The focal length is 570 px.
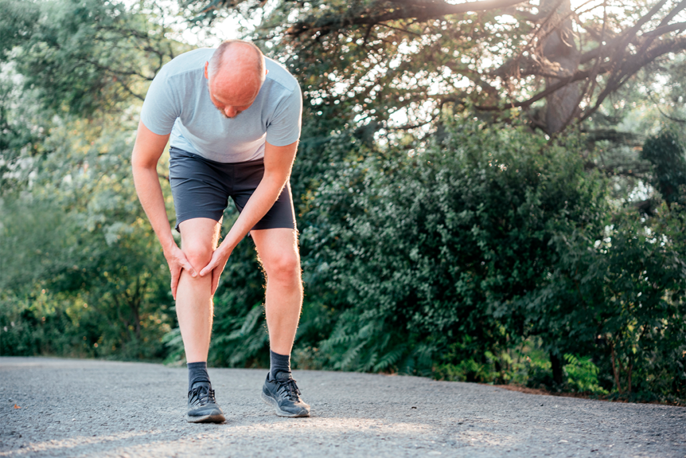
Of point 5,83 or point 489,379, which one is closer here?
point 489,379

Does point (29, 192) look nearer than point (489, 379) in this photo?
No

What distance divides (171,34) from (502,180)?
9.34 meters

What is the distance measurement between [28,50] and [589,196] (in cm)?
1022

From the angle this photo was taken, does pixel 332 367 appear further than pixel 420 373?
Yes

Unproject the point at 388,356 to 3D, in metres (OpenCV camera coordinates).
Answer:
(0.56, 1.56, 6.96)

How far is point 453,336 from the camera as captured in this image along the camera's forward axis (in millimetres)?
6145

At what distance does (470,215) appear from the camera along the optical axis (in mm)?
5699

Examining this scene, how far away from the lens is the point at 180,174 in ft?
9.61

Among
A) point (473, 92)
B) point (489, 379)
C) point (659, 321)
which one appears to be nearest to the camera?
point (659, 321)

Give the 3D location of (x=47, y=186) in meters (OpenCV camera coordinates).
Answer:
(-7.95, -1.14, 15.29)

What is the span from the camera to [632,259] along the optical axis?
441cm

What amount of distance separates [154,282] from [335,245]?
10.7 metres

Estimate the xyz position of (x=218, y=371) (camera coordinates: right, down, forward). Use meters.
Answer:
(-1.63, 1.86, 7.40)

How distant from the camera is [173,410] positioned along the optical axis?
3.11 m

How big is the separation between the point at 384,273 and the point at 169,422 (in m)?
4.20

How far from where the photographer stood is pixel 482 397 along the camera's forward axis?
4.11 meters

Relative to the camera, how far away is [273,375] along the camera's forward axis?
297 centimetres

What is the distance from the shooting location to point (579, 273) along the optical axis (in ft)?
15.7

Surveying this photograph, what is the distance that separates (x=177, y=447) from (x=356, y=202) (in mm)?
5275

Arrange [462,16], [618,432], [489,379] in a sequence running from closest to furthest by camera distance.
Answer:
[618,432]
[489,379]
[462,16]

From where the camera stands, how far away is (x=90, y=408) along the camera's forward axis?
3.20 metres

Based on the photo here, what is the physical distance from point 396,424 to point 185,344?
108 cm
